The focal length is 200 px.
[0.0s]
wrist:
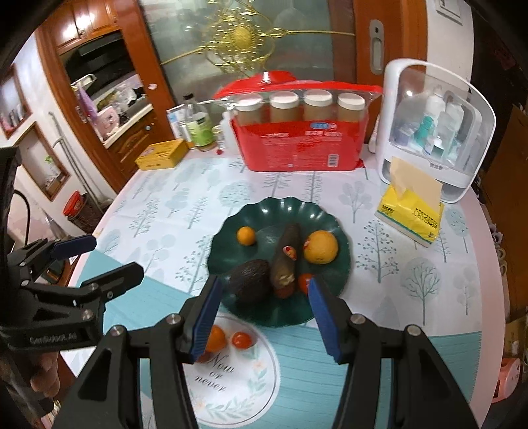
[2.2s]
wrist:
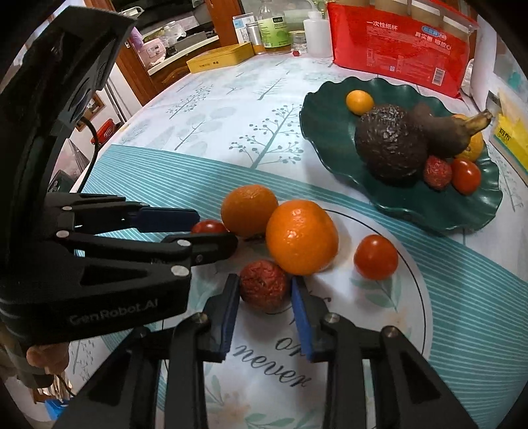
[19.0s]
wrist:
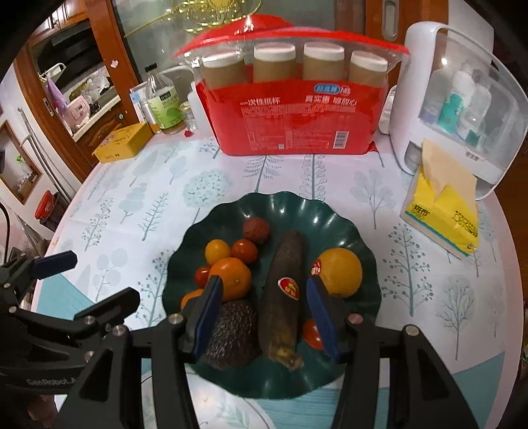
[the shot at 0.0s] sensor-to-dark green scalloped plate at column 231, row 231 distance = 14.9 inches
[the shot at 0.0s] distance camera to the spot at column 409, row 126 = 13.6 inches
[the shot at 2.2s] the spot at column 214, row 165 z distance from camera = 7.9 inches
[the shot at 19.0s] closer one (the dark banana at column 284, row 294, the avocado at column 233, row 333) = the avocado
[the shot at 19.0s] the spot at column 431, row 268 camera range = 8.1 inches
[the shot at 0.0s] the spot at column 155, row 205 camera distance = 19.4 inches
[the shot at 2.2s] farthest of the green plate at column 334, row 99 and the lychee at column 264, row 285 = the green plate
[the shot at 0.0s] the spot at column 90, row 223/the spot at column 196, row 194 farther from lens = the spot at column 90, row 223
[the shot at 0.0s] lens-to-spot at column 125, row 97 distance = 42.8 inches
